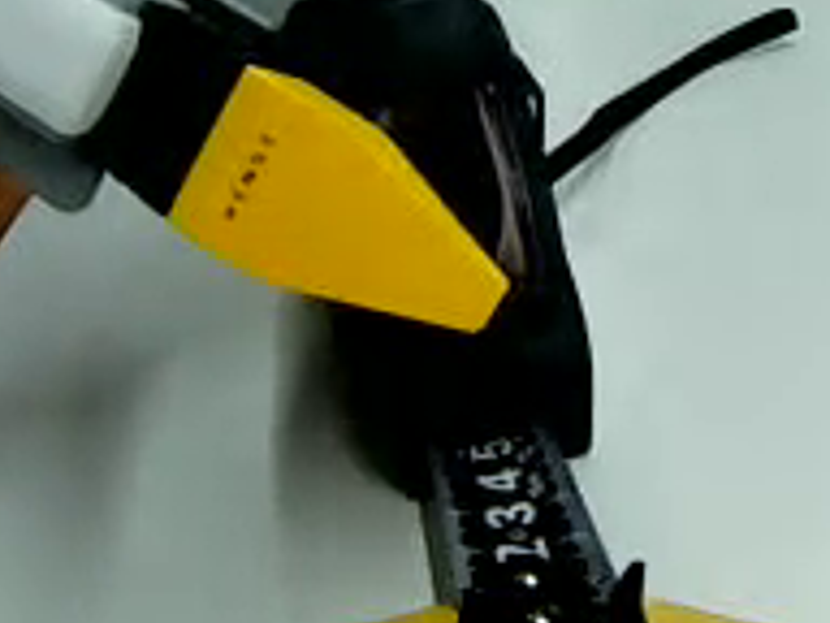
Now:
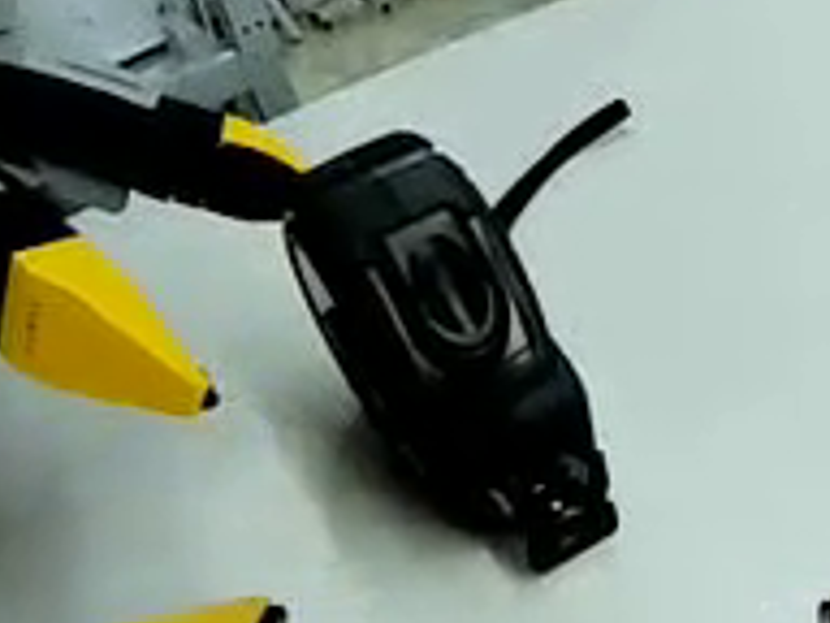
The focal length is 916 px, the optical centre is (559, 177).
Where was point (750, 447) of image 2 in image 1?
[786, 449]
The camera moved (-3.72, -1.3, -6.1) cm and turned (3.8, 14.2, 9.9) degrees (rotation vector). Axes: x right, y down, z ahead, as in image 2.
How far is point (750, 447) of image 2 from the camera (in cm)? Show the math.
Match in image 1: (786, 449)
Lens distortion: too large to triangulate
Depth ≈ 21.9 cm
